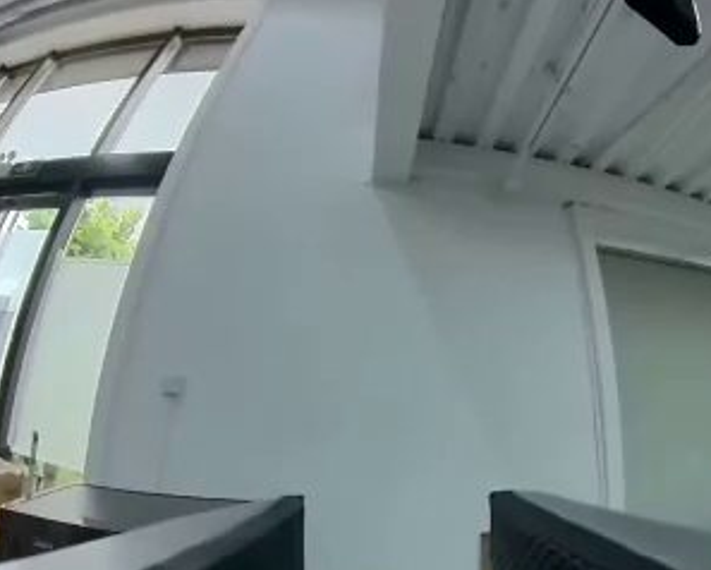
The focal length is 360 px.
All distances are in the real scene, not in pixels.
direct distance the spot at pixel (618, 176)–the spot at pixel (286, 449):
2.43 metres.
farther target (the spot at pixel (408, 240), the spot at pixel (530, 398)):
The spot at pixel (408, 240).
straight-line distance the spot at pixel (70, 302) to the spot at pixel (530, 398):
2.65 metres.
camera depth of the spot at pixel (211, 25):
3.17 metres.
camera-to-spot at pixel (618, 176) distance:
1.90 metres.
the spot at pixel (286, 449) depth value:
1.38 metres.
